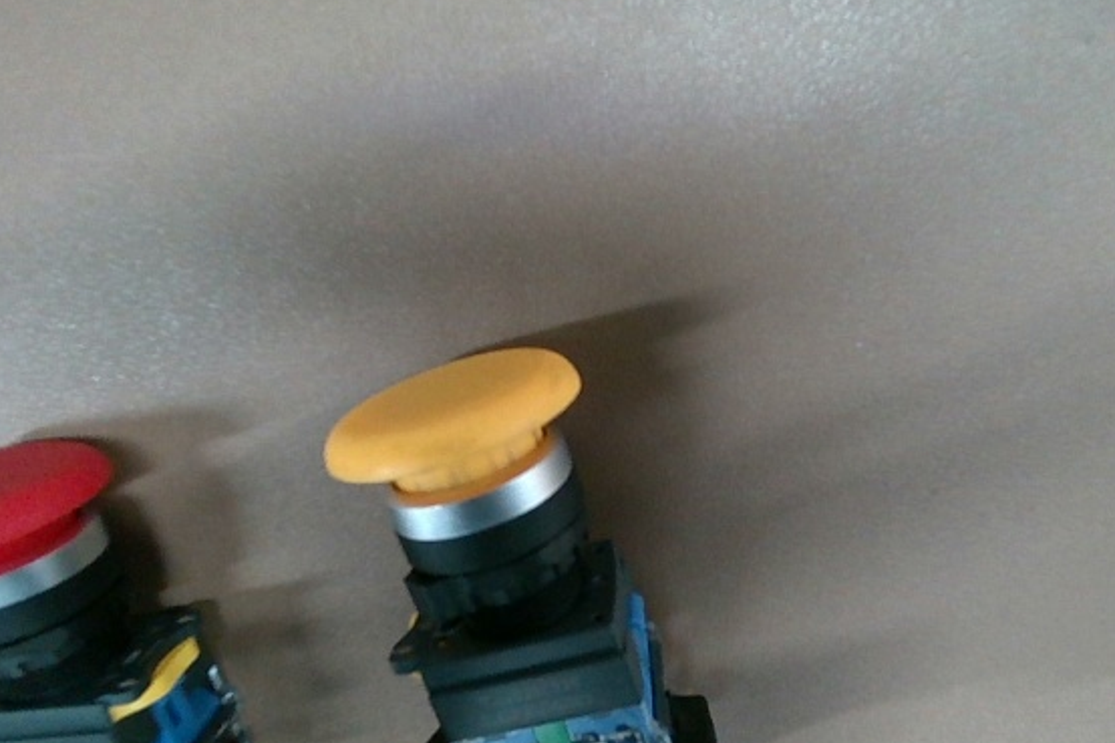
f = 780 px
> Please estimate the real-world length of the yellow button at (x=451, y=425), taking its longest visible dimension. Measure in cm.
4.0
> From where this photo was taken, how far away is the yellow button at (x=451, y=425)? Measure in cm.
11.2
